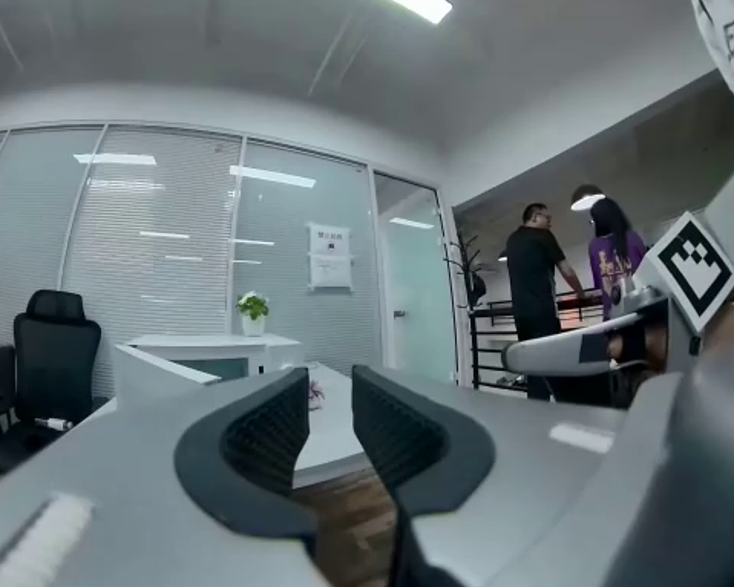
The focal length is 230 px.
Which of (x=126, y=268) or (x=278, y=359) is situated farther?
(x=126, y=268)

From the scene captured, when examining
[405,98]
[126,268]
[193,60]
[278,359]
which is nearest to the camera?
[278,359]

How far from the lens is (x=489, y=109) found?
6.552ft

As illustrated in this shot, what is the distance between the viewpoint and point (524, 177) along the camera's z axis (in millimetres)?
1914

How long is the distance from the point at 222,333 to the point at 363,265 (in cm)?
112.6

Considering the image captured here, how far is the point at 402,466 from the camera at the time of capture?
0.08 m

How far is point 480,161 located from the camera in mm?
2210

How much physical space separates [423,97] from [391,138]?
0.74 metres

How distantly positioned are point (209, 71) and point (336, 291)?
2245mm

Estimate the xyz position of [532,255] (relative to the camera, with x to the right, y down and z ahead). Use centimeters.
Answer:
(115.1, -22.8, 144.8)

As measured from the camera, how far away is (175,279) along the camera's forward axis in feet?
3.54

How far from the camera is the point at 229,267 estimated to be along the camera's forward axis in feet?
4.13

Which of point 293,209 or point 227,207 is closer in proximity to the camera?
point 227,207

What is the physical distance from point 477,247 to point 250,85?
291.2 centimetres

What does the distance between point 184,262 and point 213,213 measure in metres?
0.37

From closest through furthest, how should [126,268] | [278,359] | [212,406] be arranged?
[212,406] → [278,359] → [126,268]

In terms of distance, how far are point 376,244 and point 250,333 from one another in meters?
1.41

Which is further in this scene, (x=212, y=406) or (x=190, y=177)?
(x=190, y=177)

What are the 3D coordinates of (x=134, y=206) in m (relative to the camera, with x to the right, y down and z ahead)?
(-1.420, -0.490, 0.927)

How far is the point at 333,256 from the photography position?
66.06 inches

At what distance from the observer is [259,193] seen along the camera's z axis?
140.1 centimetres

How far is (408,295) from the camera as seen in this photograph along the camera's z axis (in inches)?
85.26

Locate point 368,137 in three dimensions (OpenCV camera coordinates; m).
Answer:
(0.054, -1.562, 2.009)
